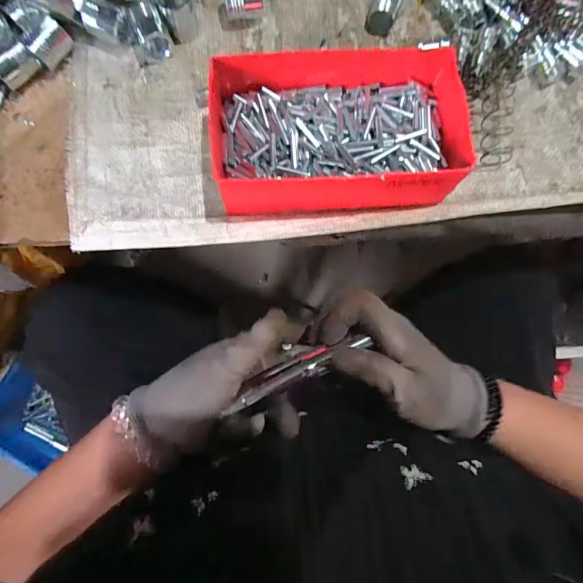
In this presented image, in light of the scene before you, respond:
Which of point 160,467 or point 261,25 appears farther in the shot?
point 261,25

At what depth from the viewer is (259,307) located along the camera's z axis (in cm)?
90.2

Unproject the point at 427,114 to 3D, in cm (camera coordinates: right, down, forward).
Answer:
(11.3, -14.8, 31.4)

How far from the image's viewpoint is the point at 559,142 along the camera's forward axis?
0.339m

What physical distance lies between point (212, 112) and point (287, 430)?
0.805ft

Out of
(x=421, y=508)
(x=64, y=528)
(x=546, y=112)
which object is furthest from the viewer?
(x=546, y=112)

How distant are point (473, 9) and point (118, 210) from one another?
36.7 cm

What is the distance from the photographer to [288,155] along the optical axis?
305 mm

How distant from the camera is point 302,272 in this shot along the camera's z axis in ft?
2.947

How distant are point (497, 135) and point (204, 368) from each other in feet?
1.061

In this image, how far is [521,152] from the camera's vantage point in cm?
34.0

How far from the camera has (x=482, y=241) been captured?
467mm

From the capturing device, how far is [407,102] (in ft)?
1.039

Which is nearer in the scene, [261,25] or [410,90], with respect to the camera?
[410,90]

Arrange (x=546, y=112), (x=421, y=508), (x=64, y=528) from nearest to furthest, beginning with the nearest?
(x=421, y=508)
(x=64, y=528)
(x=546, y=112)

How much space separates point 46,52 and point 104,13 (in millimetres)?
60

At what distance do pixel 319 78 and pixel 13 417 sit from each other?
84.6 cm

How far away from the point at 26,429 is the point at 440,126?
0.921 metres

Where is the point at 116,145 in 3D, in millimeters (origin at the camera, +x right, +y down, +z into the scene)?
(-150, -125, 323)

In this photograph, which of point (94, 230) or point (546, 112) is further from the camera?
point (546, 112)

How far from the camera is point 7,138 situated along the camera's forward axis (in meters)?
0.328

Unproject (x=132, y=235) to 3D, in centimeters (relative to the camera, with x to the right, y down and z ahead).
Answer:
(-13.0, -4.6, 30.9)

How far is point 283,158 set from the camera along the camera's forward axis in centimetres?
30.5
